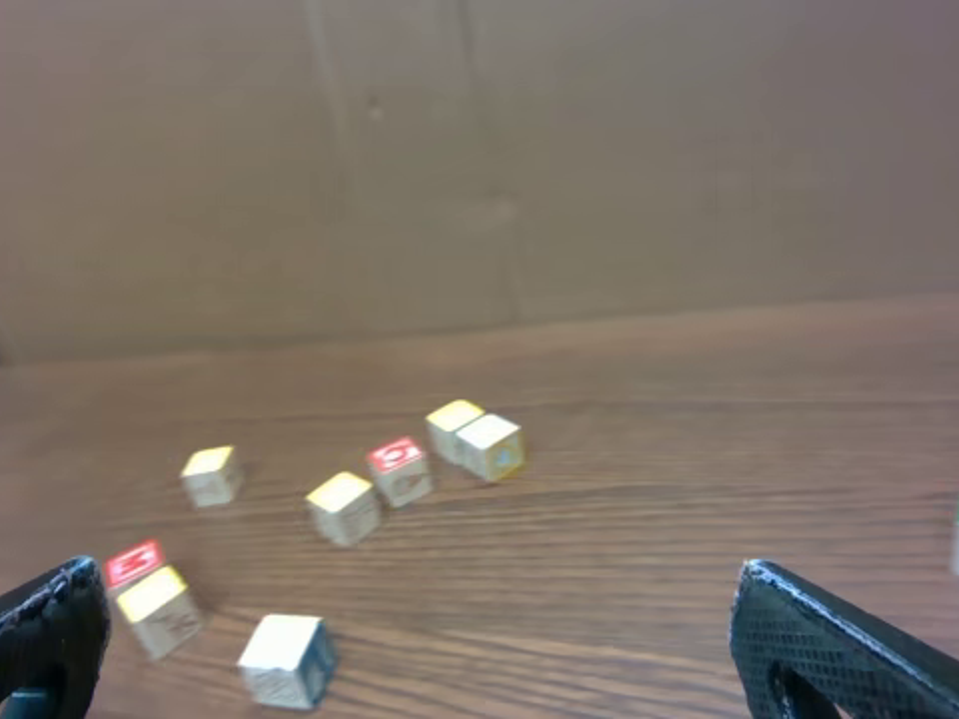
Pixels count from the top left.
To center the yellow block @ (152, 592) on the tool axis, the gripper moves 5.8 in to the left and 7.7 in down.
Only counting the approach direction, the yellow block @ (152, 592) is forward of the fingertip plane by 7.8 in.
